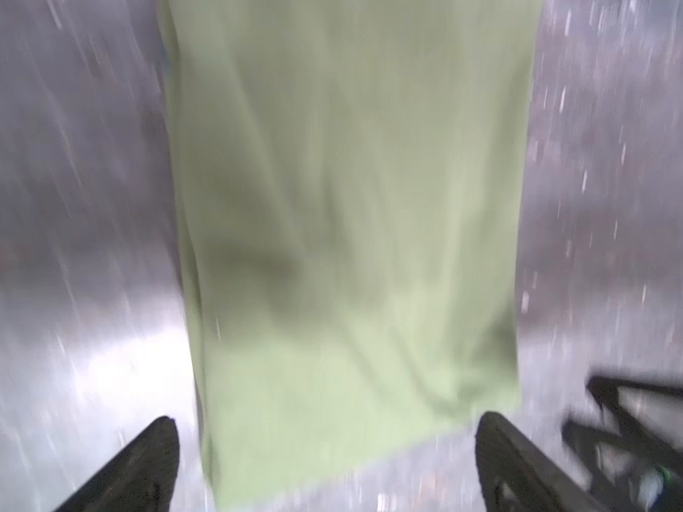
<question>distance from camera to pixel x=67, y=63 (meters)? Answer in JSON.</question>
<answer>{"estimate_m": 0.123}</answer>
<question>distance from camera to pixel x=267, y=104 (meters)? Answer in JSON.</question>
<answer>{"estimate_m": 0.154}</answer>
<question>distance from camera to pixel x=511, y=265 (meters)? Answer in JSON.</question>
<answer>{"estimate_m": 0.239}</answer>
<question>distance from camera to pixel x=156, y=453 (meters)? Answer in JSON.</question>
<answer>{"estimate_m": 0.080}</answer>
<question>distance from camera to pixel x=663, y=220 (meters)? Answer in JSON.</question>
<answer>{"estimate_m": 0.326}</answer>
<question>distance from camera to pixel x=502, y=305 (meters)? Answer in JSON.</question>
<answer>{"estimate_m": 0.238}</answer>
